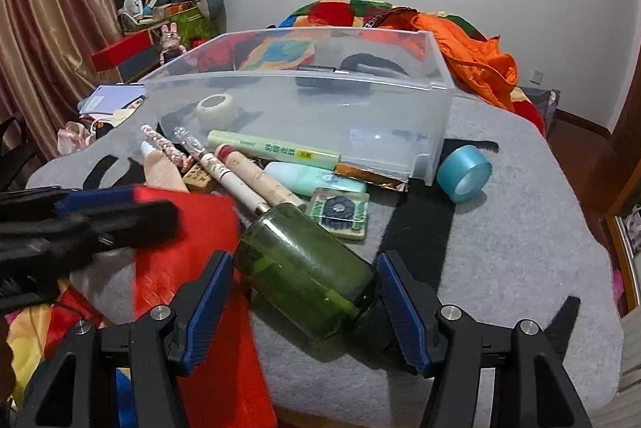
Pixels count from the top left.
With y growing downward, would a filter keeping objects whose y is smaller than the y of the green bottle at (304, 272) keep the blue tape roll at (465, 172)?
Yes
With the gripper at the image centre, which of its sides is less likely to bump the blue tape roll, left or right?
Left
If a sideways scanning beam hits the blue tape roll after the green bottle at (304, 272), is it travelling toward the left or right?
Right
